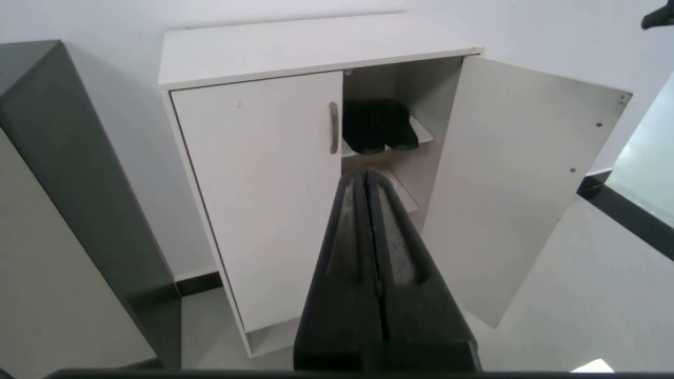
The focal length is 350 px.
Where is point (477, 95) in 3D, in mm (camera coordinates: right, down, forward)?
(216, -153, 524)

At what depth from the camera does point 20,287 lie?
0.488 m

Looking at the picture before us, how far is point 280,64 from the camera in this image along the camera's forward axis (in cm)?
43.4

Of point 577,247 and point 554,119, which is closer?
point 554,119

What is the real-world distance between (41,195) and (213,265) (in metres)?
0.505

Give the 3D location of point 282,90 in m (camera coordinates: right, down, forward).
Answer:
(-0.069, -0.135, 0.441)

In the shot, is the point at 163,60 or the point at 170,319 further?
the point at 170,319

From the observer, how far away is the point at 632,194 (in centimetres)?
127.6

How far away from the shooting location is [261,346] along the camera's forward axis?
0.799 m

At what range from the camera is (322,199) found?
22.34 inches

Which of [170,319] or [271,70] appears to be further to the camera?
[170,319]

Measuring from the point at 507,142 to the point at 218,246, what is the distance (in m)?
0.481

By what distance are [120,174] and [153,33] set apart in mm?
265

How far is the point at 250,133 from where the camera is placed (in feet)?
1.511

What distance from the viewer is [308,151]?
50.5 centimetres

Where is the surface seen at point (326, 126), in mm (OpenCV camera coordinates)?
(-14, -97, 492)

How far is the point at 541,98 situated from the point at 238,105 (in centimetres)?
39.8

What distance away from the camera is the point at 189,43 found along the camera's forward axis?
0.507m

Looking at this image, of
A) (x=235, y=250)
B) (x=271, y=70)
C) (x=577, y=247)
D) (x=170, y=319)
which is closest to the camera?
(x=271, y=70)

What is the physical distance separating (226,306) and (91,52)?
0.638 m

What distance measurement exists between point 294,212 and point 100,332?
39.7cm

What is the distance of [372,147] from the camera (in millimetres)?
591

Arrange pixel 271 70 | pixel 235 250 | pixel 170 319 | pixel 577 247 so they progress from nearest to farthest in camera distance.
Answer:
pixel 271 70 → pixel 235 250 → pixel 170 319 → pixel 577 247
